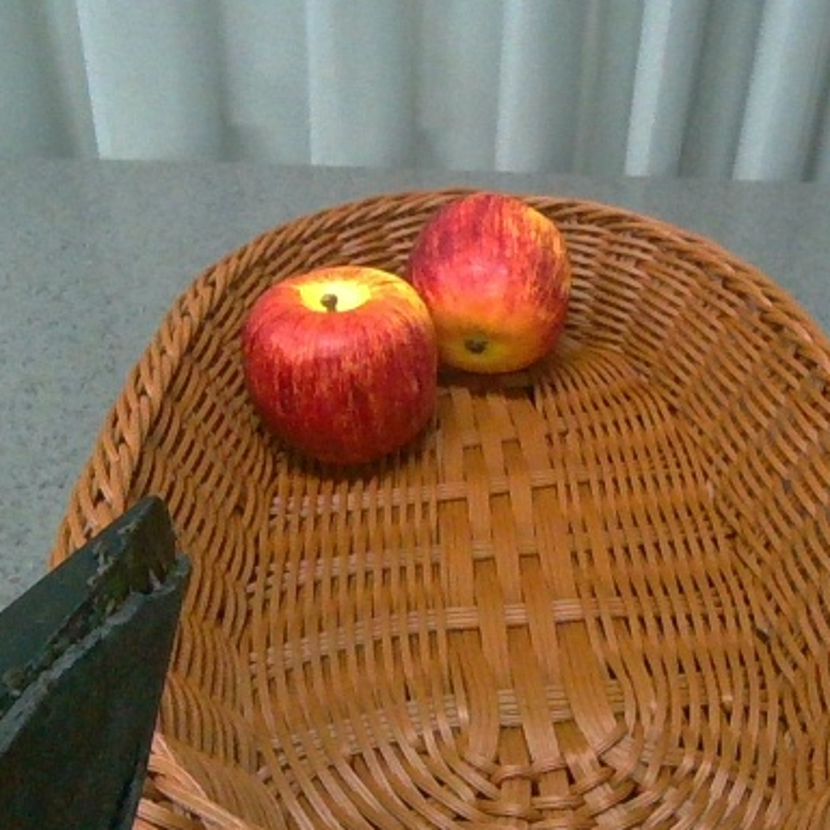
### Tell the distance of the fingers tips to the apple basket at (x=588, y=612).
7.0 in

